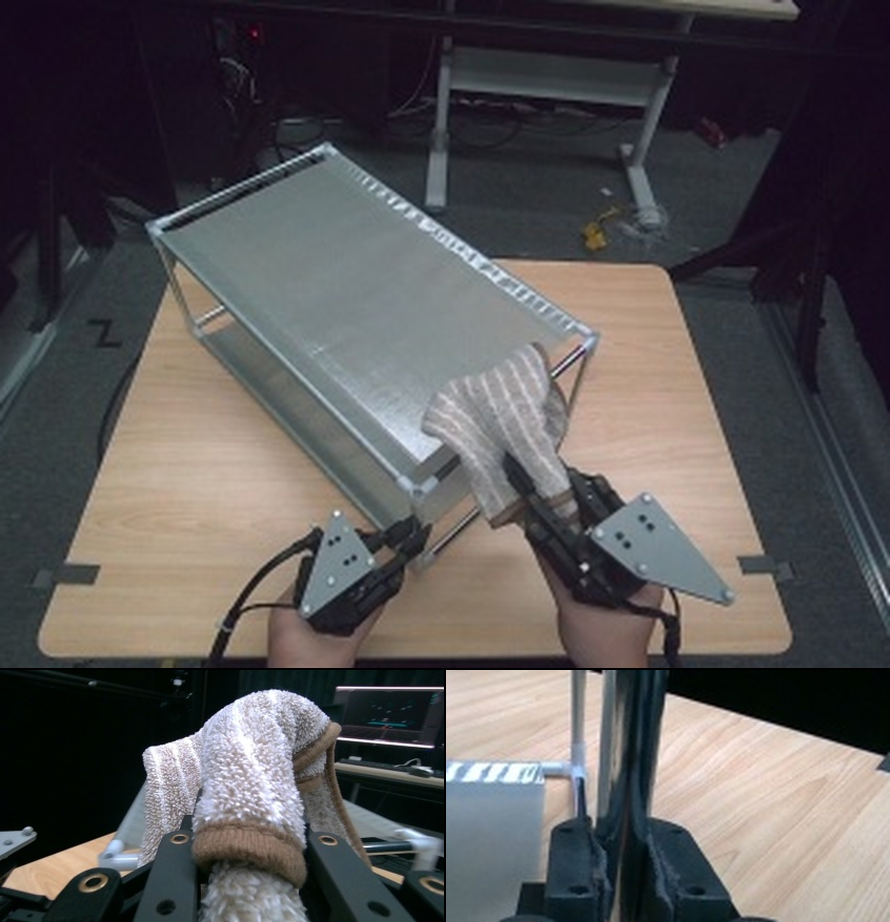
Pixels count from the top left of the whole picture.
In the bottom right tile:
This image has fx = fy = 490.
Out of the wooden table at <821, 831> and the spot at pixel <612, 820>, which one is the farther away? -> The wooden table at <821, 831>
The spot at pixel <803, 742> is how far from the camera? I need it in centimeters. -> Approximately 49.2 cm
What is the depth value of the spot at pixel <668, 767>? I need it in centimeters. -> Approximately 40.9 cm
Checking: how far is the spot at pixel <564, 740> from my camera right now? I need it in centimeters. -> Approximately 43.2 cm
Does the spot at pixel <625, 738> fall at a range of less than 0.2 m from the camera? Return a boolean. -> True
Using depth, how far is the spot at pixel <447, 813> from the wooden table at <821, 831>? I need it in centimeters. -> Approximately 25.4 cm
